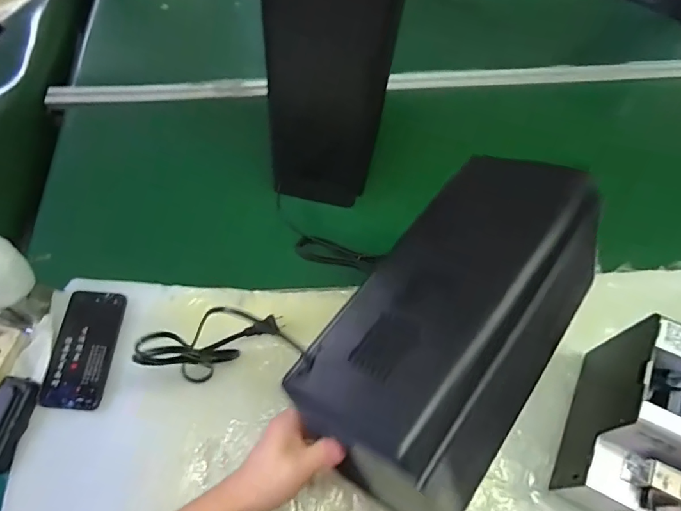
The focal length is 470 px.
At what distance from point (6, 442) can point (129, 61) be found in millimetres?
756

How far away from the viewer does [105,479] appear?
0.49 m

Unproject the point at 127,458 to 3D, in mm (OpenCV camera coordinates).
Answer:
(-245, 234, 506)

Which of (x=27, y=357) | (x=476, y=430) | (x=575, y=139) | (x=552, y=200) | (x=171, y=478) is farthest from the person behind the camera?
(x=575, y=139)

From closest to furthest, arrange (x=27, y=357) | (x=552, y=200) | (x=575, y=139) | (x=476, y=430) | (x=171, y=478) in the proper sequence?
(x=476, y=430), (x=552, y=200), (x=171, y=478), (x=27, y=357), (x=575, y=139)

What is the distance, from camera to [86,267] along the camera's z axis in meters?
0.69

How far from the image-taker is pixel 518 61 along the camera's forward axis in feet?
4.24

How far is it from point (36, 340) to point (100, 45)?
2.205 feet

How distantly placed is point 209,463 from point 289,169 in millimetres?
397

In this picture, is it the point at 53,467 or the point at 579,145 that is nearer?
the point at 53,467

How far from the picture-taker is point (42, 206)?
71.1cm

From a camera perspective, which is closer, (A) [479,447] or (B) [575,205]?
(A) [479,447]

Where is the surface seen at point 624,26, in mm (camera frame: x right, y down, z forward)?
(651, -528, 1184)

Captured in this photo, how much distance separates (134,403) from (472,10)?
1.19 meters

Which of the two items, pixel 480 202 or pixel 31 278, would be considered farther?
pixel 31 278

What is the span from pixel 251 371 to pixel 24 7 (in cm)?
100.7

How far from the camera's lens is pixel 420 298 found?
17.21 inches

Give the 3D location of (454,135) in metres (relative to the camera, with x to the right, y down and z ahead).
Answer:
(0.294, -0.314, 1.286)

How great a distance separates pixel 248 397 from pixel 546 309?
0.35 m

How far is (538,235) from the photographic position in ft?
1.49

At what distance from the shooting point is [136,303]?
60.6 centimetres

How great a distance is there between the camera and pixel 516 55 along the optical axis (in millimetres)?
1285

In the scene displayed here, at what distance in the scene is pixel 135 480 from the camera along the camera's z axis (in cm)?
49.6
